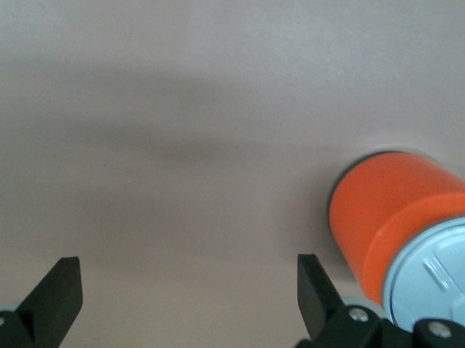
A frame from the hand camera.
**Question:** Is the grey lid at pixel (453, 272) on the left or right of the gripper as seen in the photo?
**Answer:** right

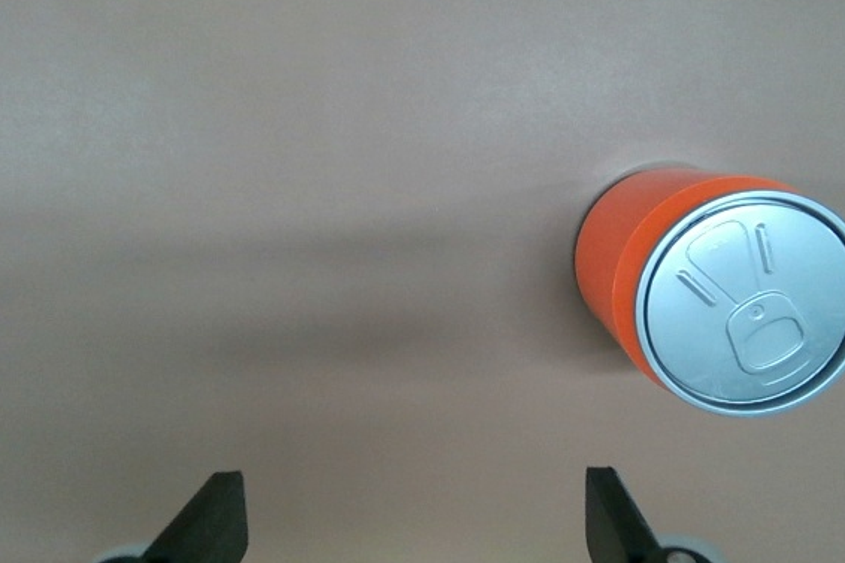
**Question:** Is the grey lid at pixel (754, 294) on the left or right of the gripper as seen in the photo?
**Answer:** right

